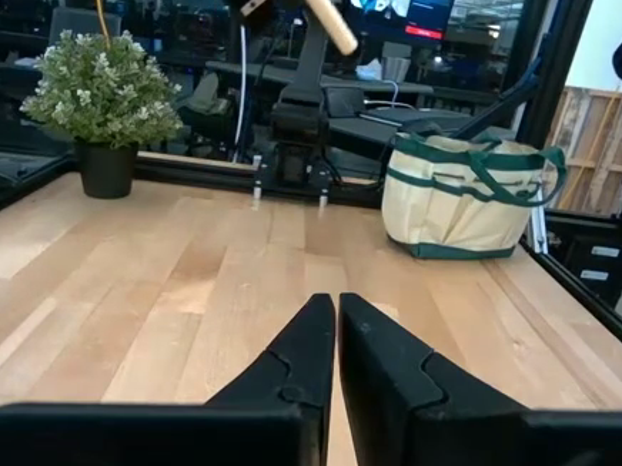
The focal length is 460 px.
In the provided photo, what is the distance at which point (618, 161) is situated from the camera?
3.33m

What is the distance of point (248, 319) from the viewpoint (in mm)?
434

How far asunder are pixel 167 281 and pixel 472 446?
0.46 m

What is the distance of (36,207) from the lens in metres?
0.60

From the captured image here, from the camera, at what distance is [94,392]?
32.0cm

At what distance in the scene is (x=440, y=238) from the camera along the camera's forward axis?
0.61m

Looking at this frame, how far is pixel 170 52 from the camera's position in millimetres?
3264

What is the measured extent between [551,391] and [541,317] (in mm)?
136

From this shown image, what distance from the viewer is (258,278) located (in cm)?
51.0

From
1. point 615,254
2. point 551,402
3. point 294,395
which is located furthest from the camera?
point 615,254

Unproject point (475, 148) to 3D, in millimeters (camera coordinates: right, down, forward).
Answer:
(215, -110, 614)

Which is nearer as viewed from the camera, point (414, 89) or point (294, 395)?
point (294, 395)

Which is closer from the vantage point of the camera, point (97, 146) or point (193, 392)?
point (193, 392)

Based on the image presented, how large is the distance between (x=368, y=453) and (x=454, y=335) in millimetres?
412

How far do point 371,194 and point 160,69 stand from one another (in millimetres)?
386

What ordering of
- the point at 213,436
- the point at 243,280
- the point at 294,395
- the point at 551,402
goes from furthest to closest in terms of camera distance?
the point at 243,280
the point at 551,402
the point at 294,395
the point at 213,436

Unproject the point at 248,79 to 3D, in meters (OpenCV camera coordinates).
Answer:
(-0.170, -0.418, 1.242)

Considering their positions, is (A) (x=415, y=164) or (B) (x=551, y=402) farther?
(A) (x=415, y=164)

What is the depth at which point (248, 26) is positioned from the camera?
0.51 m

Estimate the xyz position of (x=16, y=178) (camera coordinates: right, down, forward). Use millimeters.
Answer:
(-406, -75, 612)

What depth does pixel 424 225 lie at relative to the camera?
0.60 m

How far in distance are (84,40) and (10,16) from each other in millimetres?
3520

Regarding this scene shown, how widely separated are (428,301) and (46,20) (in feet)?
12.41
